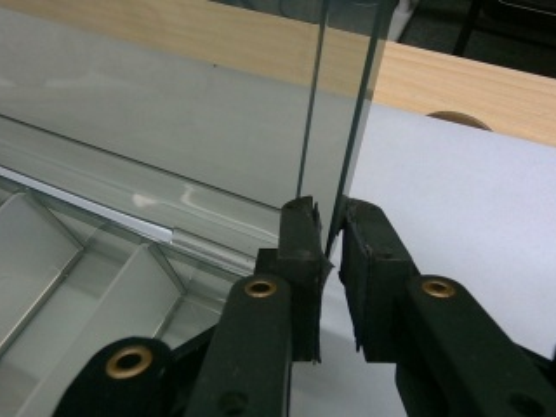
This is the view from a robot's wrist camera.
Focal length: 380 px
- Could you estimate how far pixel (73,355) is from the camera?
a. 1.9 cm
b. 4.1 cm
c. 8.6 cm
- c.
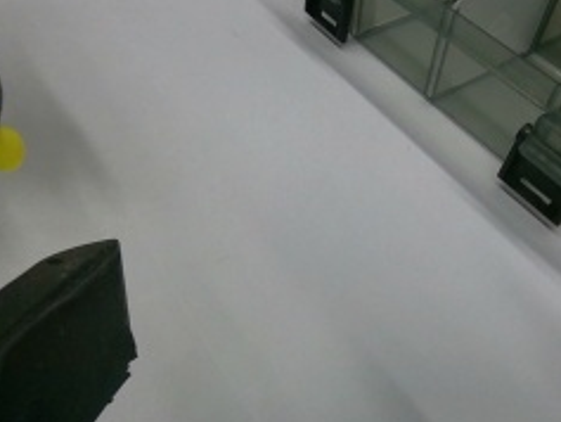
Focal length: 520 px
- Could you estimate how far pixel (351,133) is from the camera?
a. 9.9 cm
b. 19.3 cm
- b.
